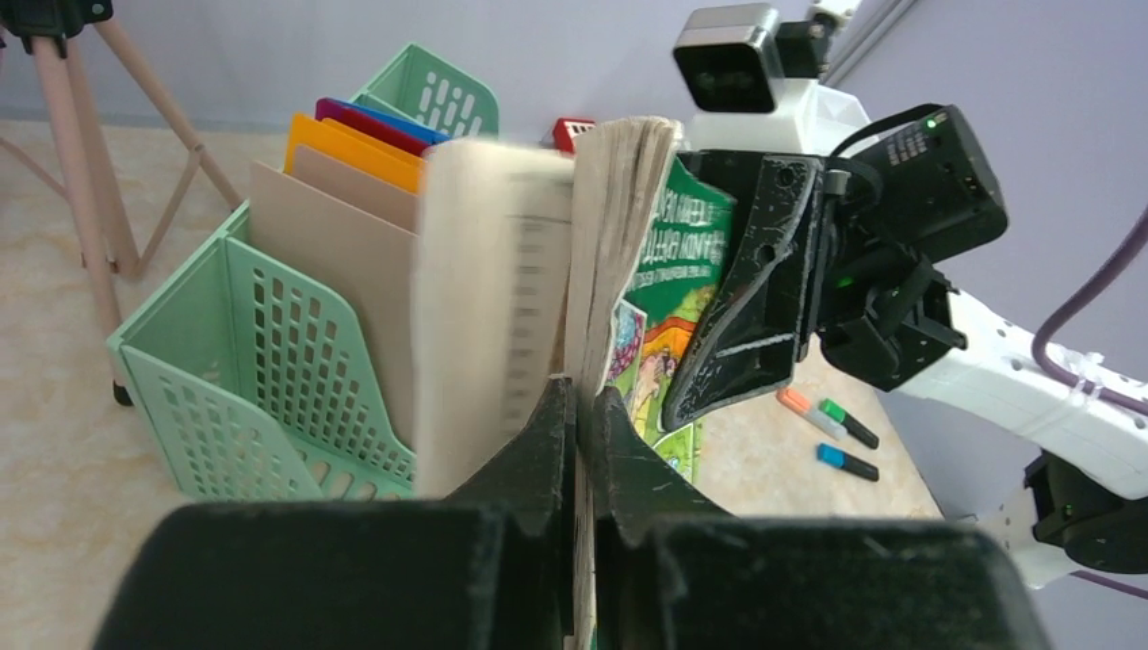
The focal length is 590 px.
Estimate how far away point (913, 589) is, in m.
0.03
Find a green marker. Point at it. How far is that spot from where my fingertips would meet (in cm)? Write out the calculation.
Where the fingertips would meet: pixel (583, 401), depth ≈ 14.9 cm
Green marker: pixel (826, 406), depth ≈ 87.0 cm
Ahead = object depth - fingertip depth = 87.0 - 14.9 = 72.1 cm
Right of the fingertips ≈ 36.2 cm
Down from the fingertips ≈ 10.3 cm
Total distance = √(ahead² + right² + down²) = √(72.1² + 36.2² + 10.3²) = 81.3 cm
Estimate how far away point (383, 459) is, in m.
0.53
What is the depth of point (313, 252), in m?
0.36
